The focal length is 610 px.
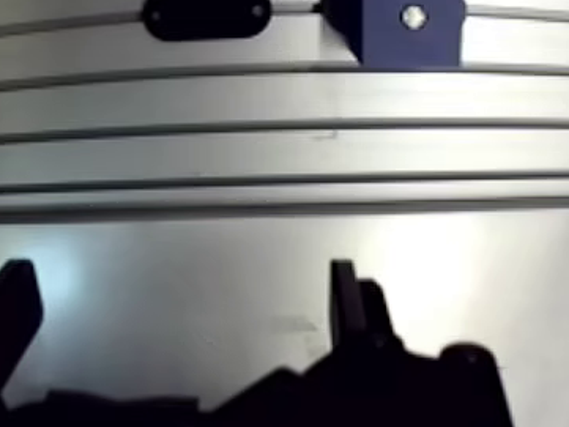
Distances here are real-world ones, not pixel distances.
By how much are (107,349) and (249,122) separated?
0.278 m

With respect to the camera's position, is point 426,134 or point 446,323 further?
point 446,323

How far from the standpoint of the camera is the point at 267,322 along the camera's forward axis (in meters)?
0.584

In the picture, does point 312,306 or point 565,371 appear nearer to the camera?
point 312,306

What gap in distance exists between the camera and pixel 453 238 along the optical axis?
550 mm

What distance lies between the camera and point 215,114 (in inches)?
20.01

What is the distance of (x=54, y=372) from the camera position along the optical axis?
0.610 metres

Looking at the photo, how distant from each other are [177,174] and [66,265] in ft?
0.471

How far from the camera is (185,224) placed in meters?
0.538

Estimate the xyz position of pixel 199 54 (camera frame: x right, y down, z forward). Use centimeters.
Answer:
(-7.1, -13.2, 48.7)

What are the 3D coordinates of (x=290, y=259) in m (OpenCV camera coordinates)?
(0.006, 0.042, 0.556)

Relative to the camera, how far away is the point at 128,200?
0.540m

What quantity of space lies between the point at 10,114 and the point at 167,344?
0.895 feet

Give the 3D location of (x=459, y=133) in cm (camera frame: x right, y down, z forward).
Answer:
(15.5, -7.1, 51.7)

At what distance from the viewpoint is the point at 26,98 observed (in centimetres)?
49.7

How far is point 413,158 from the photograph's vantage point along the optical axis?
52.7cm

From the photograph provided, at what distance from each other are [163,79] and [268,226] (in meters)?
0.159

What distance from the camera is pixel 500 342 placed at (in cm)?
60.2

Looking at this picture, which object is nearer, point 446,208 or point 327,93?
point 327,93

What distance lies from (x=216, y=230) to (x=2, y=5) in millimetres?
281

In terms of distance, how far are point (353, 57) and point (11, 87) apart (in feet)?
0.999

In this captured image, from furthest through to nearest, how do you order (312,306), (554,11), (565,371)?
(565,371), (312,306), (554,11)

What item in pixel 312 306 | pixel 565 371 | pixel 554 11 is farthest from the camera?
pixel 565 371
